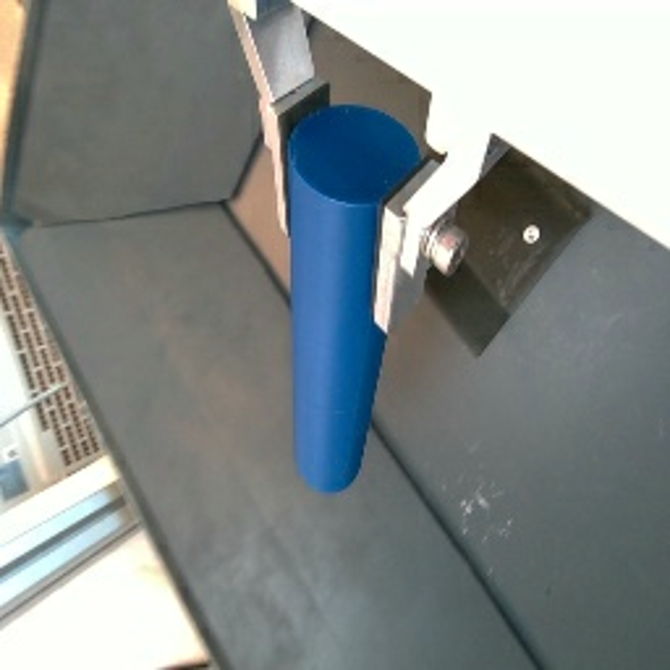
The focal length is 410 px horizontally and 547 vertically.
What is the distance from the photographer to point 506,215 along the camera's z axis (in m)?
0.319

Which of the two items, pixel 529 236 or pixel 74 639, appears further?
pixel 74 639

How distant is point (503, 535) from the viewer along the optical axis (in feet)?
1.179

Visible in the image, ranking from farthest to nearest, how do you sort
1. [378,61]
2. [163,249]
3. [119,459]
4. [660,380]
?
[163,249]
[119,459]
[378,61]
[660,380]

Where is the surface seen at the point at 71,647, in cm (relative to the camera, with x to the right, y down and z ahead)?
(-23.6, 21.7, 37.3)

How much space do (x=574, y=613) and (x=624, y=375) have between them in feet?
0.517

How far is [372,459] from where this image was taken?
394mm

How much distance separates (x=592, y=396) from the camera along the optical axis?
31.1cm

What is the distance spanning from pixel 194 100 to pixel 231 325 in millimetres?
175

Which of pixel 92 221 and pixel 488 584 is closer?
pixel 488 584

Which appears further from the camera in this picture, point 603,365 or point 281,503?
point 281,503

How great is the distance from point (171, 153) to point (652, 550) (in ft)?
1.664

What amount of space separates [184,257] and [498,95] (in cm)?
42.9

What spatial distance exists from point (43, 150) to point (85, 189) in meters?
0.045

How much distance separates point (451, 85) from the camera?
70mm

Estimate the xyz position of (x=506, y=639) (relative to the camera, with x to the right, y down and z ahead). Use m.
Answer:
(0.157, 0.201, 0.356)

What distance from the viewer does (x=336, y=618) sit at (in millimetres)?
355

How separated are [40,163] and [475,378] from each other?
467 millimetres

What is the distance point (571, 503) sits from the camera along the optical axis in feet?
1.076

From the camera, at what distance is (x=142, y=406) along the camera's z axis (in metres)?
0.401

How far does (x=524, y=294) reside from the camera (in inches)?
12.62

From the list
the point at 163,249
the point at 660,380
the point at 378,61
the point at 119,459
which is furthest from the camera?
the point at 163,249

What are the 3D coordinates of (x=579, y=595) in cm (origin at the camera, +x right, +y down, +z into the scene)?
(20.8, 16.1, 33.3)
